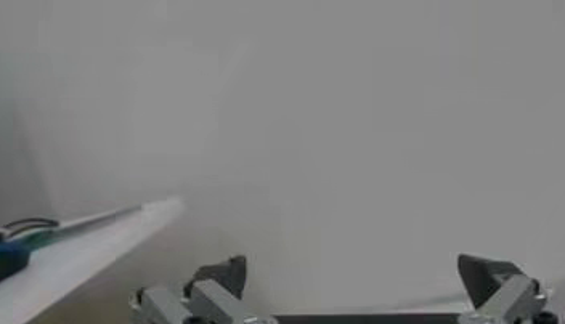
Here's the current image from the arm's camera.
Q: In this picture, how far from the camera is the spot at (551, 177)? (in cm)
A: I'd say 60.3 centimetres.
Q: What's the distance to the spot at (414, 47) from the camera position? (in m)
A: Its depth is about 0.621 metres.
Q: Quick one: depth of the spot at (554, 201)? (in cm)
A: The camera is 60.7 centimetres from the spot at (554, 201).
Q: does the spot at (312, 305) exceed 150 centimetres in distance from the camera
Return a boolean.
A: False
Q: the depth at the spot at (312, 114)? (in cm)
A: Roughly 67.3 centimetres.
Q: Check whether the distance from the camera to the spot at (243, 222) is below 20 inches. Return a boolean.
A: False
